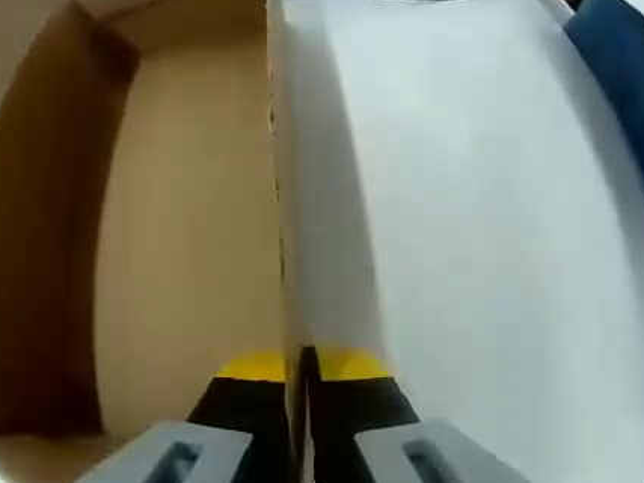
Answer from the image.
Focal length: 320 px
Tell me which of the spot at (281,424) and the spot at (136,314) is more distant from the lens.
The spot at (136,314).
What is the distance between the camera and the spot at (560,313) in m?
0.137 m.
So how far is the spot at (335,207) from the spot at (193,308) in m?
0.088 m.
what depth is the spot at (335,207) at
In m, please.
0.163 m.
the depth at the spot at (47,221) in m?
0.138 m.
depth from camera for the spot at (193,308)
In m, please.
0.147 m.
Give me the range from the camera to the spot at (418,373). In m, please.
0.139 m.
